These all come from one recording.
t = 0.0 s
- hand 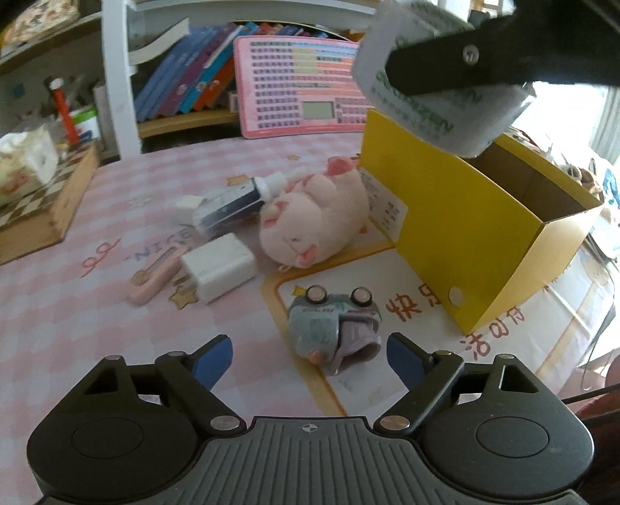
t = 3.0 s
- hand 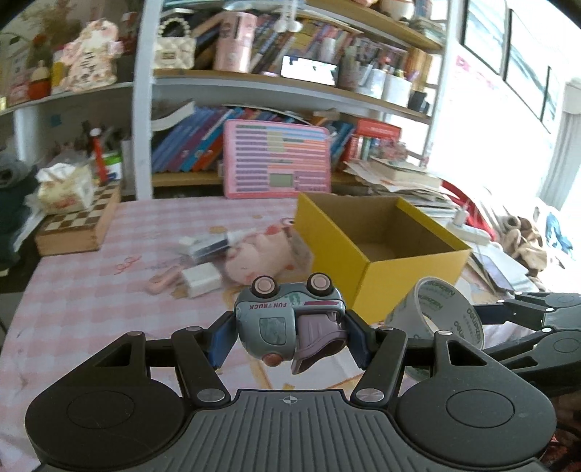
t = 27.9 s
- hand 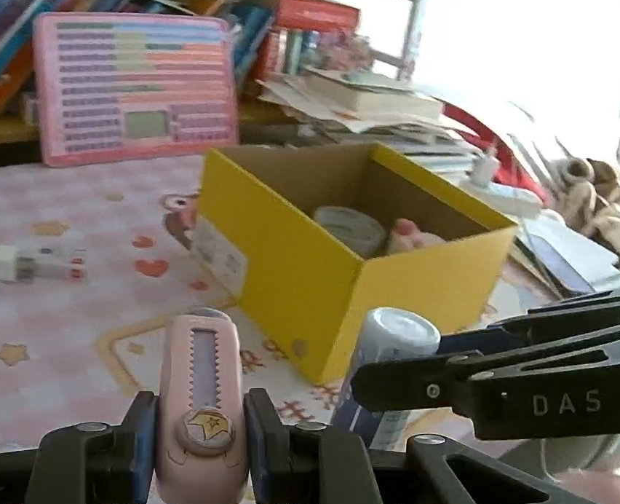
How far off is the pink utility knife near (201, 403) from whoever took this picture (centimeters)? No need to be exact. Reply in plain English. Roughly 12 cm.
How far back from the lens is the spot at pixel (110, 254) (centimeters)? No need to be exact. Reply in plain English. I'd estimate 52 cm.
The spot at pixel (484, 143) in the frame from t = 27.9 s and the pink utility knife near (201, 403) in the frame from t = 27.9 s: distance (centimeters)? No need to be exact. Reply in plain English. Just about 137 cm.
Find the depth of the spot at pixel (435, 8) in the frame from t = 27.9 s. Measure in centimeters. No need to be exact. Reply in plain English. Depth: 151 cm.
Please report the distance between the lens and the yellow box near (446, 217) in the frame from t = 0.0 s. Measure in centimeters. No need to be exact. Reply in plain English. 22 cm from the camera.
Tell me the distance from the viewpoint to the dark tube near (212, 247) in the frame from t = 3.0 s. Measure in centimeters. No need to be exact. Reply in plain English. Maybe 42 cm.
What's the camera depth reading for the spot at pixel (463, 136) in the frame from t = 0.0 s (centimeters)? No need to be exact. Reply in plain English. It's roughly 10 cm from the lens.
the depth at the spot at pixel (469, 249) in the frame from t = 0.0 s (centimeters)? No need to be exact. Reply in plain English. 20 cm or so.
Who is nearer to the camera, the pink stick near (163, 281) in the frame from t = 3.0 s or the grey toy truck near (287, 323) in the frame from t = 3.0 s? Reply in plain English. Closer: the grey toy truck
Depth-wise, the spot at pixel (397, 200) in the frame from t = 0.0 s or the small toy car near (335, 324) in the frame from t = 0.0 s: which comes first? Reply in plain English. The small toy car near (335, 324) in the frame from t = 0.0 s is closer.
